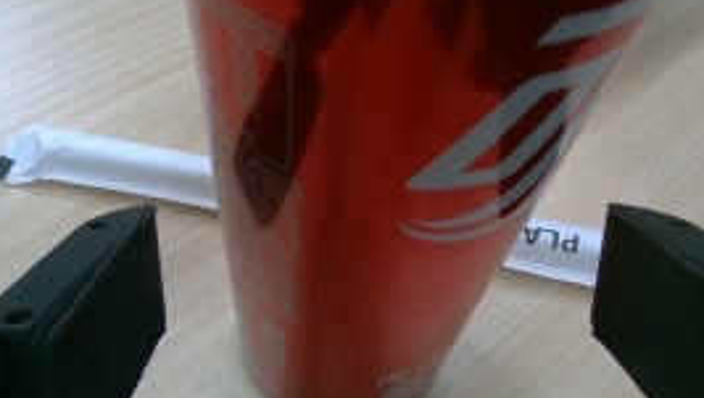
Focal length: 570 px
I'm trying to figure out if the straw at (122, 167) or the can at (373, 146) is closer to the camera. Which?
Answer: The can.
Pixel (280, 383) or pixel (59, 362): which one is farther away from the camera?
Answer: Pixel (280, 383).
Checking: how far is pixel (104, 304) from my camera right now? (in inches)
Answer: 3.0 inches.
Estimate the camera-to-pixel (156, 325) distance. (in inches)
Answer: 3.8 inches.
